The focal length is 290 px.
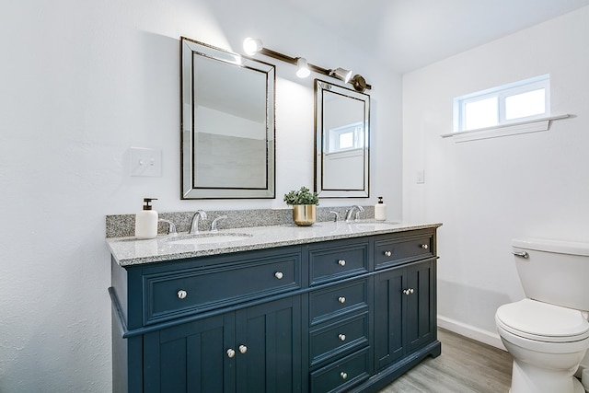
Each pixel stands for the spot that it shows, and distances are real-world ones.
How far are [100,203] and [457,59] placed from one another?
2615 millimetres

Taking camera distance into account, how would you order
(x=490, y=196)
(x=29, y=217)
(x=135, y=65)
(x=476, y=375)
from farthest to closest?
(x=490, y=196) → (x=476, y=375) → (x=135, y=65) → (x=29, y=217)

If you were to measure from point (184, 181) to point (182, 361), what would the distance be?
821 millimetres

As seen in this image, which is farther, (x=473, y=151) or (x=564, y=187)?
(x=473, y=151)

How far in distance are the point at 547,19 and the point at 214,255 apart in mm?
2441

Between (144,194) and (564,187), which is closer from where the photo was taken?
(144,194)

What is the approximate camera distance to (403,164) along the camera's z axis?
2.69m

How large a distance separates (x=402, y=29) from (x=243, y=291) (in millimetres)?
1990

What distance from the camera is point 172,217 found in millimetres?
1430

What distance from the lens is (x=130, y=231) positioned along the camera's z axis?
132 centimetres

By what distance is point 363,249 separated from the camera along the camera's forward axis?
153cm

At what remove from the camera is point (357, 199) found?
7.59 ft

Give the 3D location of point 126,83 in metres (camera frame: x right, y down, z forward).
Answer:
(-0.76, -0.51, 1.33)

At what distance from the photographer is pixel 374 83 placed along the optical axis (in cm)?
244

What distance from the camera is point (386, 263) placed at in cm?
163

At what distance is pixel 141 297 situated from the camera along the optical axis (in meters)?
0.89

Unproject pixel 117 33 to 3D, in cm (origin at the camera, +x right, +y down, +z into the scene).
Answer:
(-79, -72, 131)

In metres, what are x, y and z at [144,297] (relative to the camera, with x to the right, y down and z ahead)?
(-0.46, 0.31, 0.90)

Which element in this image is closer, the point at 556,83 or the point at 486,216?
the point at 556,83

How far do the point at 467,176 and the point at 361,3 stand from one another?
4.77ft

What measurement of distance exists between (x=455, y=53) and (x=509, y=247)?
4.96 feet

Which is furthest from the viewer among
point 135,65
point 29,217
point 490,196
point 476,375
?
point 490,196

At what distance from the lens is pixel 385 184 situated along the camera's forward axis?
99.9 inches
